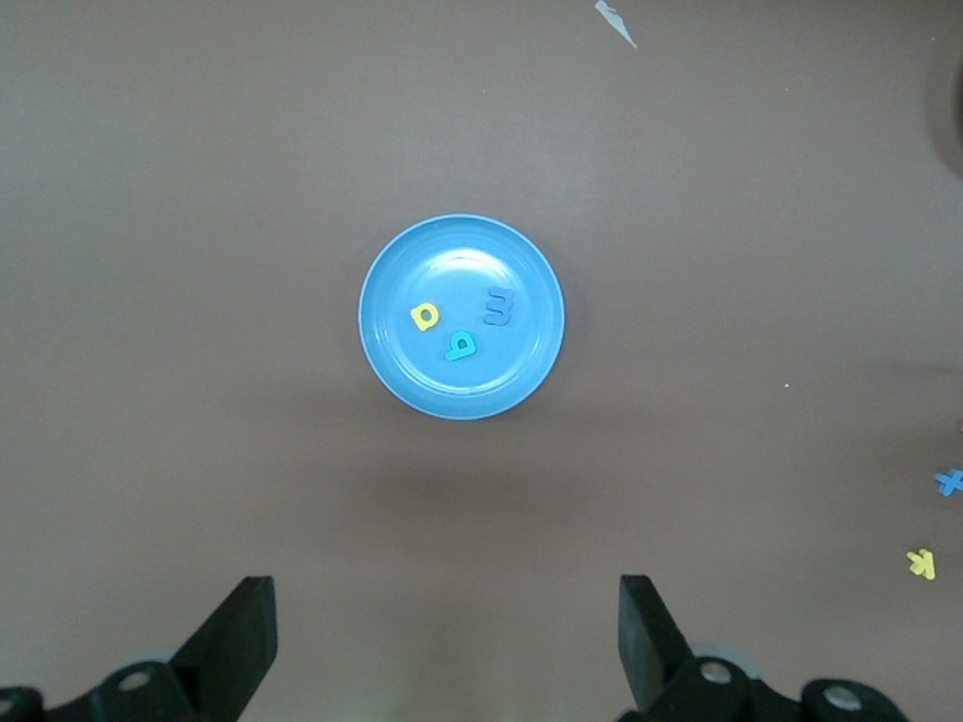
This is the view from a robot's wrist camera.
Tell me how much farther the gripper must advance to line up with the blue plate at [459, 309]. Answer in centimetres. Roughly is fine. 42
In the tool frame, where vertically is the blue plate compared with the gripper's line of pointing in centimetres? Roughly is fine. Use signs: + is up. 8
